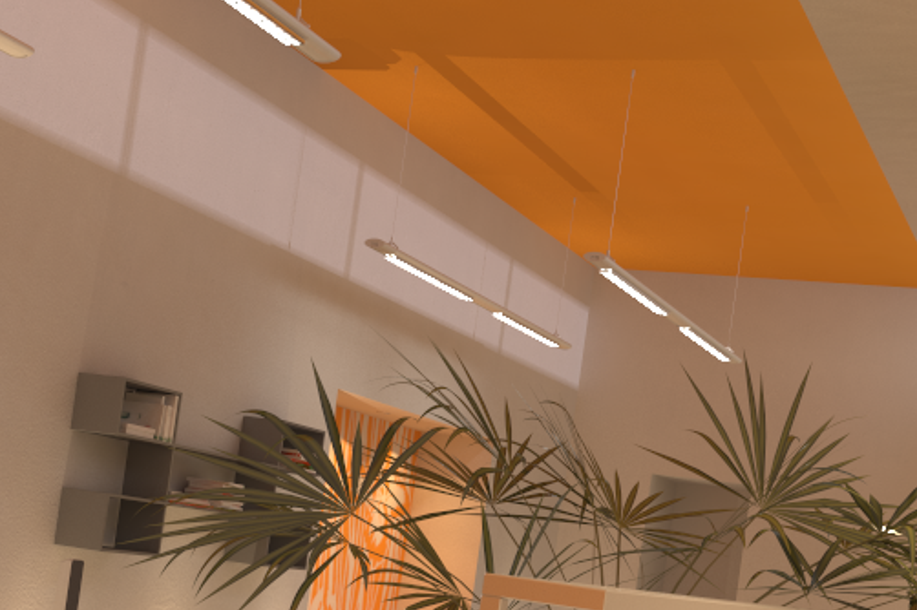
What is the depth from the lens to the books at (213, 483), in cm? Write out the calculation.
Edges: (185, 483), (242, 488)
Actual size across the line of sight ≈ 28.9 cm
Size in the image = sqrt((242 - 185)^2 + (488 - 483)^2) = 57 px
Focal length ≈ 1620 px
Distance = focal length * actual size / size in the image = 1620 * 28.9 / 57 = 821.4 cm
